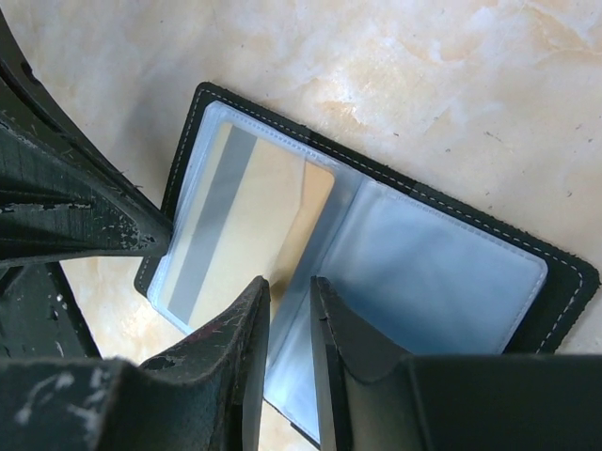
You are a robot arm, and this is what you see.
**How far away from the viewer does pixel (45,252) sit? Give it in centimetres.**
Depth: 15.5 cm.

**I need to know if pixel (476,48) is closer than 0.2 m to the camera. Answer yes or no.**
Yes.

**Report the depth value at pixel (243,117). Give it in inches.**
Roughly 6.3 in.

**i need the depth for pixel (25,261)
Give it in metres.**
About 0.152 m.

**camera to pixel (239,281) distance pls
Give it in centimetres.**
15.9 cm or so.

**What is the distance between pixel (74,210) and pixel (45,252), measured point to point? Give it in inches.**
Looks like 0.8 in.

